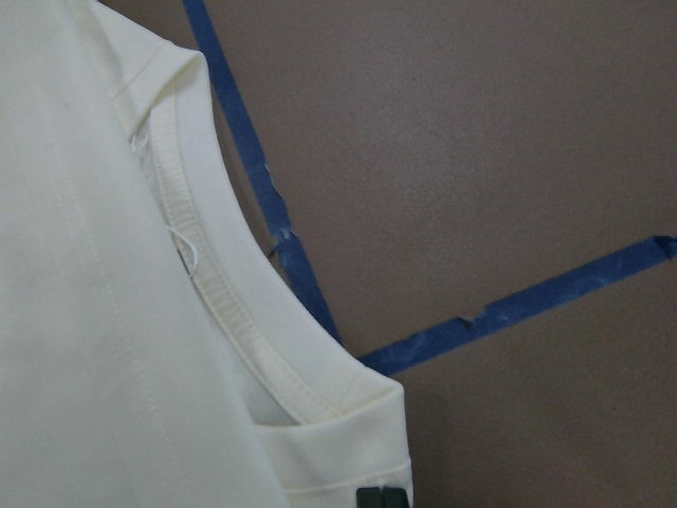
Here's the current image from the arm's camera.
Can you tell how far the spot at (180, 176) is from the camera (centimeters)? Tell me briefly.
Estimated at 20.7 cm.

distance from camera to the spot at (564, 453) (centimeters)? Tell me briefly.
The camera is 15.5 cm from the spot at (564, 453).

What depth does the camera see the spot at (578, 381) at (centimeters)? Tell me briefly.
Its depth is about 16.2 cm.

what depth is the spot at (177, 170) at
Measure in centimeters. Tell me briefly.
The depth is 20.8 cm.

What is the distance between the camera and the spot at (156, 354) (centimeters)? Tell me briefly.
The spot at (156, 354) sits about 17.5 cm away.

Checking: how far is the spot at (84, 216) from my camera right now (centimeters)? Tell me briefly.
The camera is 19.8 cm from the spot at (84, 216).

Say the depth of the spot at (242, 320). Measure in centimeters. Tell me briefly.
18.1 cm.

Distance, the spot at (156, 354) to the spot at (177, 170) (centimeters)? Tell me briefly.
Straight line: 7.8 cm.

